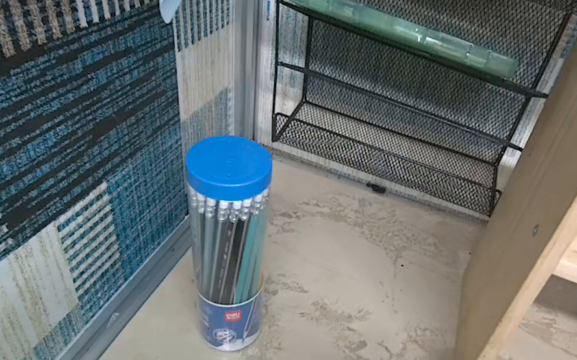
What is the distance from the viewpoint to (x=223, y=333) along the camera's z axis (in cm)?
43.9

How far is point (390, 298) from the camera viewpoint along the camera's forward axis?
523 millimetres

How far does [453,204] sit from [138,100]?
0.459m

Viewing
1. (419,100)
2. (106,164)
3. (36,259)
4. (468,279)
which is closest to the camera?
(36,259)

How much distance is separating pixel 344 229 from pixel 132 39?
332 mm

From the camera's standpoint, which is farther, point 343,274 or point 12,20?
point 343,274

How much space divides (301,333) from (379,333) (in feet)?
0.297

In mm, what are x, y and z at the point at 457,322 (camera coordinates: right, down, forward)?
(210, 165, 497)

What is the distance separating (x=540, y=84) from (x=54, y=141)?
1.819 ft

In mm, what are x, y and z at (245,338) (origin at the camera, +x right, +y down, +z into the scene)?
(-42, 155, 450)

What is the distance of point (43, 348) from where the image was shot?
470 mm

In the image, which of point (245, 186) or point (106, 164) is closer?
point (245, 186)

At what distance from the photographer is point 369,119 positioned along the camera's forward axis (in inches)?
26.95

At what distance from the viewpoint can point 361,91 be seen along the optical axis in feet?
2.156

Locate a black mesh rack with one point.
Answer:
(406, 64)

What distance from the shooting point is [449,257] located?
0.592 m

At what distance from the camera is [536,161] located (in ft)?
1.293

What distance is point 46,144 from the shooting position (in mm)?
420
